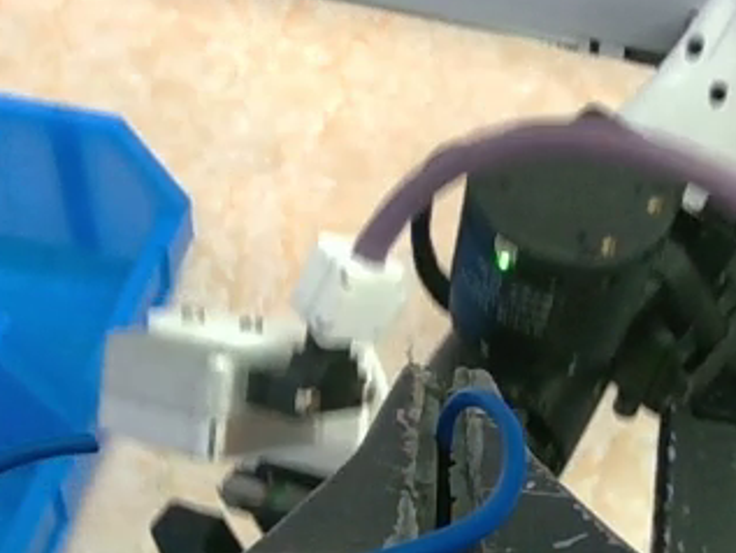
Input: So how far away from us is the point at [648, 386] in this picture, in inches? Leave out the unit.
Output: 13.9
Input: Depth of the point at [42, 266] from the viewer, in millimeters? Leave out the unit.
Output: 634
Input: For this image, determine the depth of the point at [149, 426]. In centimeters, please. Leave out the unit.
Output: 23.6
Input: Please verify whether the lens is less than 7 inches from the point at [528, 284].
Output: No
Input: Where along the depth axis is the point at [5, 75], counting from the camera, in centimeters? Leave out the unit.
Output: 74.8
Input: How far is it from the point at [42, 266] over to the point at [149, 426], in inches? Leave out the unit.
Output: 16.8
